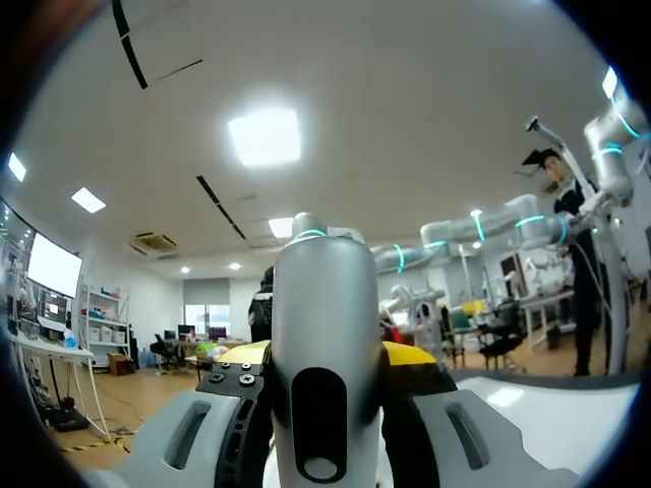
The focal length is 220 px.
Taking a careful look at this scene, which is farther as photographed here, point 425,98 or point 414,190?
point 414,190

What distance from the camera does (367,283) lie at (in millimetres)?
88

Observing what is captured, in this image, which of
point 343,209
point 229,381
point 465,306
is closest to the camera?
point 229,381

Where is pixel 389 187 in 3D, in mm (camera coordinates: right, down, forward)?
(785, -859, 2742)

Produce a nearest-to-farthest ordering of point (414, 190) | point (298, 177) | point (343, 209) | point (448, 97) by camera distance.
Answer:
point (448, 97) < point (298, 177) < point (414, 190) < point (343, 209)

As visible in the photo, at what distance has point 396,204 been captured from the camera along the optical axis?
3.146 metres

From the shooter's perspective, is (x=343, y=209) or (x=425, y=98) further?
(x=343, y=209)

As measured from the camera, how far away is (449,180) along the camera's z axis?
2.616 metres

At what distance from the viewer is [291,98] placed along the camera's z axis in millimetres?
1413

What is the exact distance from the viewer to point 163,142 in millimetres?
1414

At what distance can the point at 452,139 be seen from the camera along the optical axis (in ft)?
6.283

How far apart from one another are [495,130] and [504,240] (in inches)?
148.43

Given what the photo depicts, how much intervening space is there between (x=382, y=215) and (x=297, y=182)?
158.9cm

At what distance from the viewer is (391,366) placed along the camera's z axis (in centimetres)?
7.6

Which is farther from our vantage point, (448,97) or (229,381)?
(448,97)

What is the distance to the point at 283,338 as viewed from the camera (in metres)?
0.081

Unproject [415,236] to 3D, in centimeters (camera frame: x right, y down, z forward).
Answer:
(177.7, -31.4, 427.5)

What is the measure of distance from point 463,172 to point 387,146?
4.283ft

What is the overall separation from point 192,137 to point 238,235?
2108mm

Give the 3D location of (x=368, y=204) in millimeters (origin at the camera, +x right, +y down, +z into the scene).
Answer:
(559, -684, 3090)

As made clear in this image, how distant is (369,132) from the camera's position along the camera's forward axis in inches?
73.34

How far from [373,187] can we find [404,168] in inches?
19.68

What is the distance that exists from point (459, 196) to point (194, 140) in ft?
12.096
